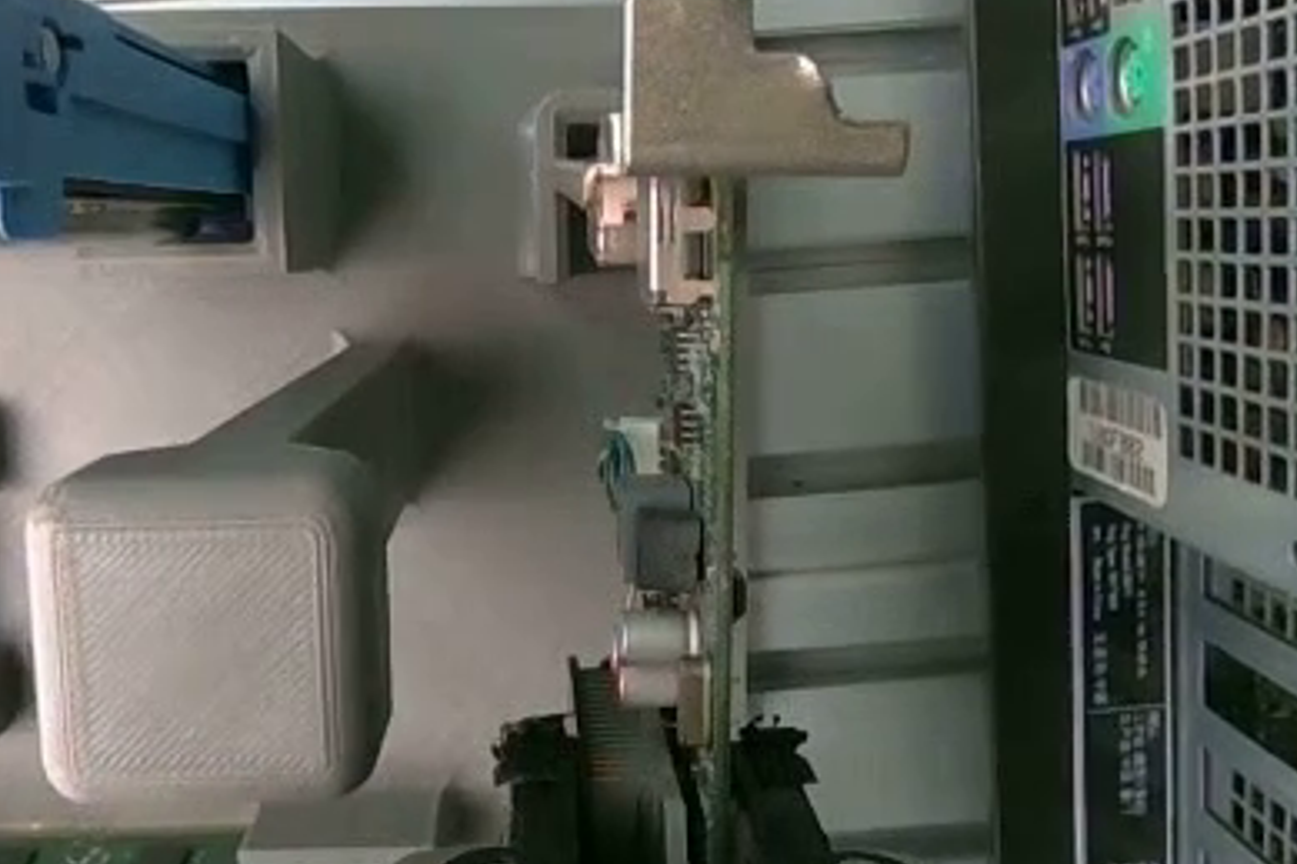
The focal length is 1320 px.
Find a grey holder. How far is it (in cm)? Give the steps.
Location: (205, 572)
Endpoints: (33, 593), (385, 571)
Size in the image = √((385 − 33)² + (593 − 571)²) = 353 px
Physical size ≈ 2.9 cm
Distance = focal length × physical size ÷ size in the image = 1320 × 2.9 ÷ 353 = 10.8 cm
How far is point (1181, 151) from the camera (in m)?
0.192
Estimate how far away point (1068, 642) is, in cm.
24.6
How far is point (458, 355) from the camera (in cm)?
24.8
